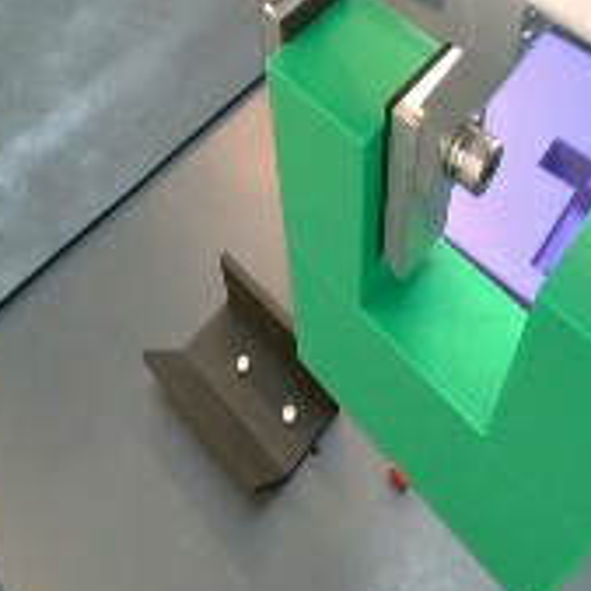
Question: Need the closer of the spot at pixel (389, 124) and the spot at pixel (208, 40) to the camera. Reply in plain English.
Answer: The spot at pixel (389, 124) sits closer.

Question: Under 200 mm from the camera, the spot at pixel (379, 589)?
Answer: Nope.

Question: With the spot at pixel (449, 540) as zero, what's the depth of the spot at pixel (526, 159)? Reply in plain English.
Answer: About 81 mm.

Question: Please compare the spot at pixel (456, 330) and the spot at pixel (159, 183) and say which is nearer to the camera. Reply in plain English.
Answer: The spot at pixel (456, 330).

Question: How far is the spot at pixel (456, 330) away from the spot at pixel (379, 589)? Reply in plain English.
Answer: Around 252 mm.

Question: What is the direct line distance between the spot at pixel (449, 540) and the spot at pixel (526, 159)? Reply in plain English.
Answer: Estimated: 243 mm.

